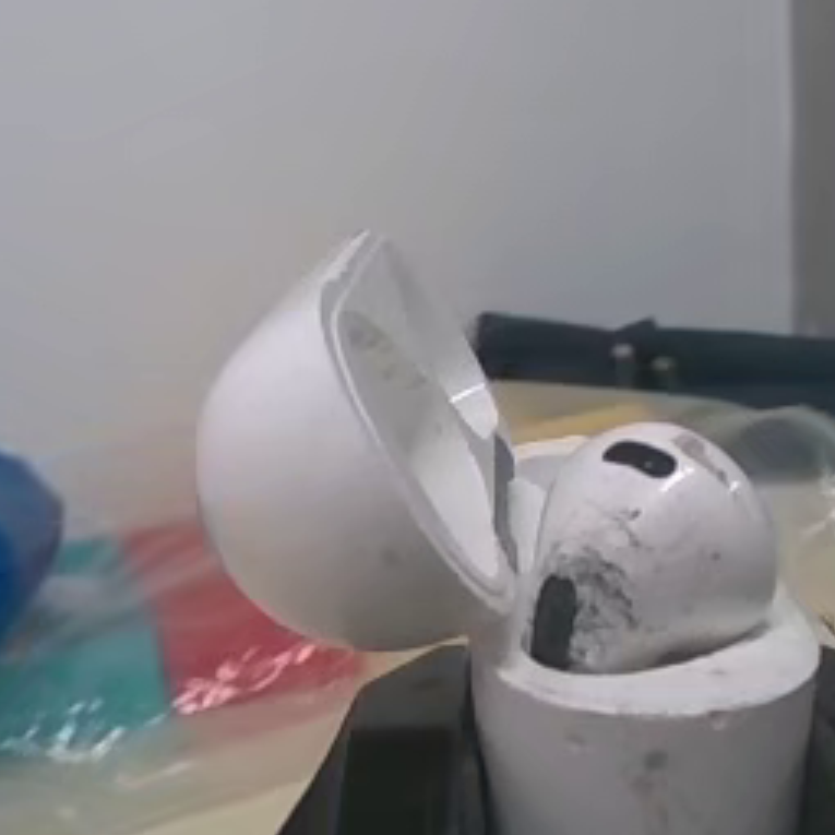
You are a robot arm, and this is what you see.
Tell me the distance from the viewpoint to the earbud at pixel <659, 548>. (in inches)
2.8
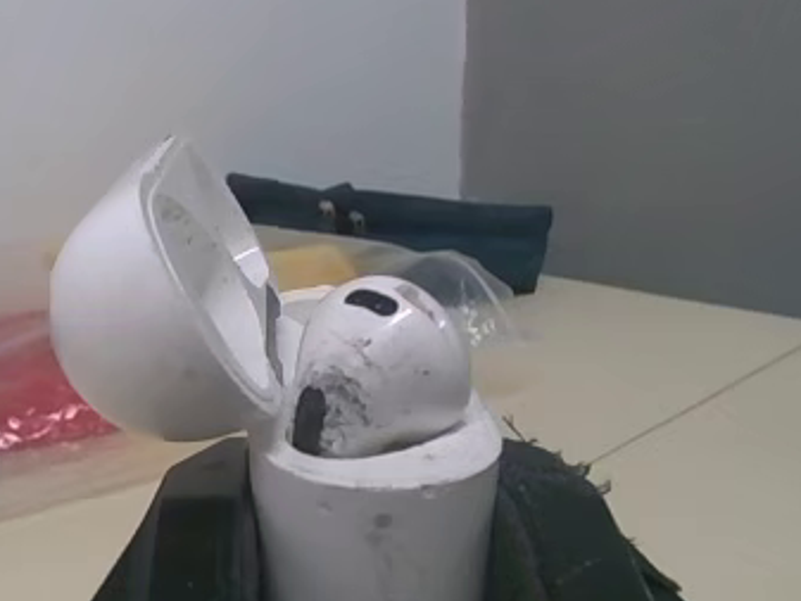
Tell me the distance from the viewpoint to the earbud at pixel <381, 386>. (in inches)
2.8
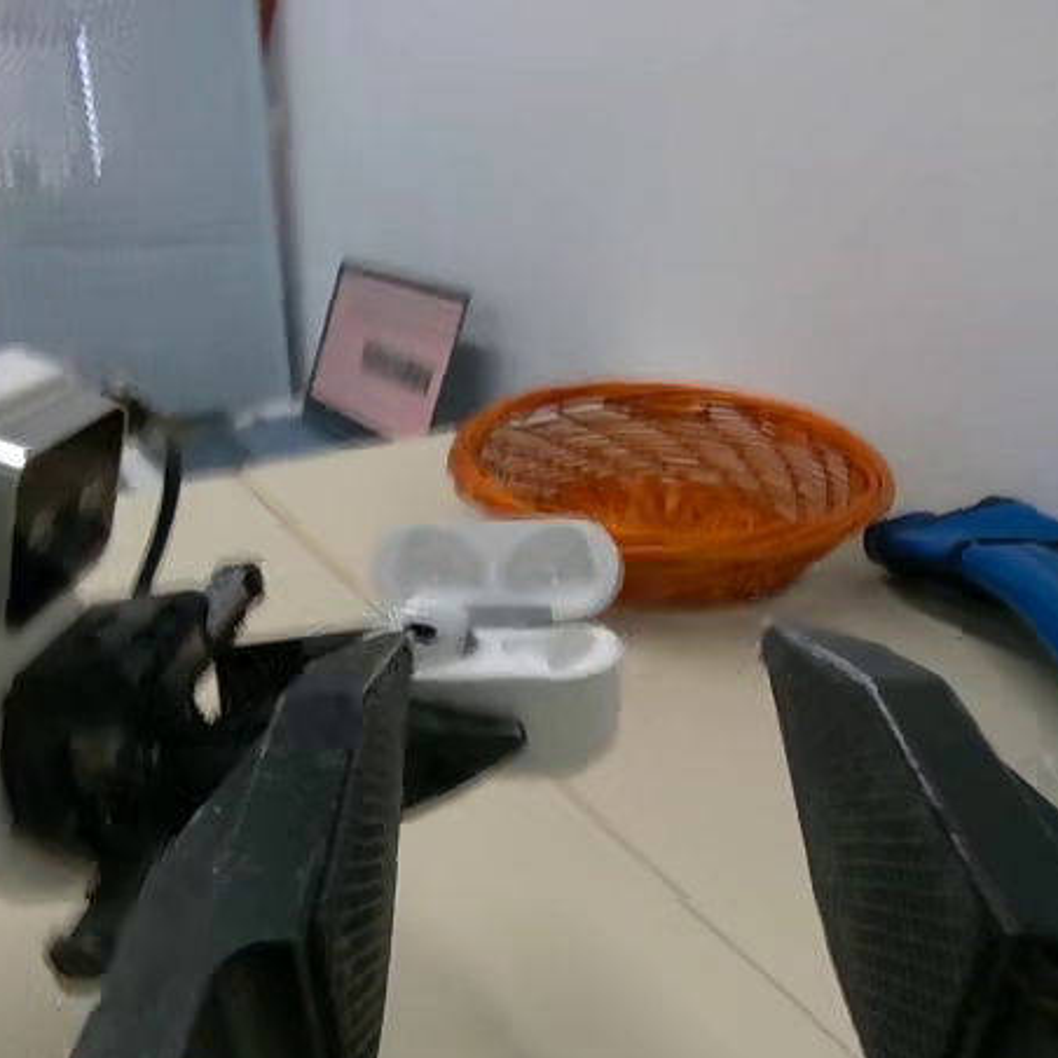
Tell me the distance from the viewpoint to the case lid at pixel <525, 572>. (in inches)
7.7
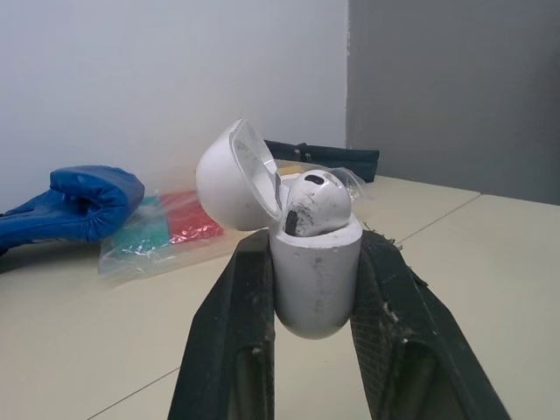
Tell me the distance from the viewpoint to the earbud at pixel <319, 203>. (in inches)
2.8
